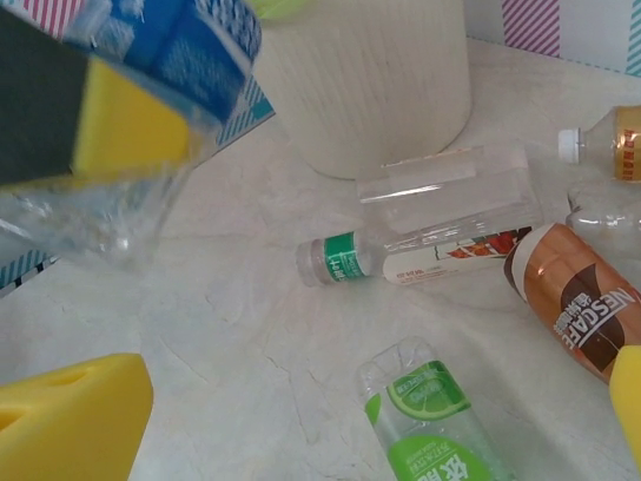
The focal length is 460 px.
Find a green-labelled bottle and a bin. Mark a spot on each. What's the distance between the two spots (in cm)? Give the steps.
Green-labelled bottle: pixel (442, 422), depth ≈ 25.3 cm
Bin: pixel (365, 45), depth ≈ 38.9 cm
Difference in the image plane ≈ 25.6 cm
Depth difference = 38.9 − 25.3 = 13.6 cm
Straight-line distance = √(difference in the image plane² + depth difference²) = √(25.6² + 13.6²) = 29.0 cm
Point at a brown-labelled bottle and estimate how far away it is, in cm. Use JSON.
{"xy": [583, 304], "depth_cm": 27.7}
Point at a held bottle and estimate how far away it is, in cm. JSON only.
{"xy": [177, 21], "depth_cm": 16.8}
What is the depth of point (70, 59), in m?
0.14
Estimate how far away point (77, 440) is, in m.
0.07
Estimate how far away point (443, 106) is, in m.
0.48
